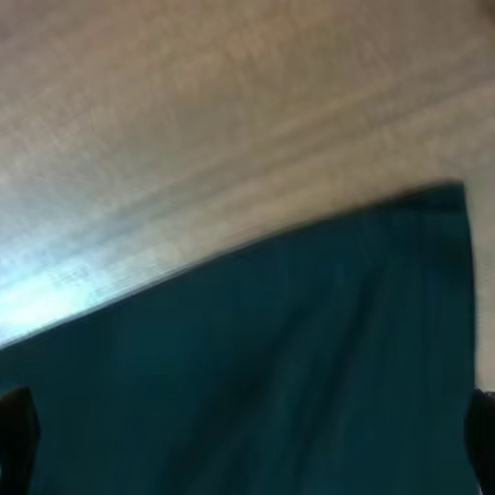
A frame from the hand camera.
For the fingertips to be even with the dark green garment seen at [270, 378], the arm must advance 11cm.
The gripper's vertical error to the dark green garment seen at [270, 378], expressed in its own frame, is 8cm down.
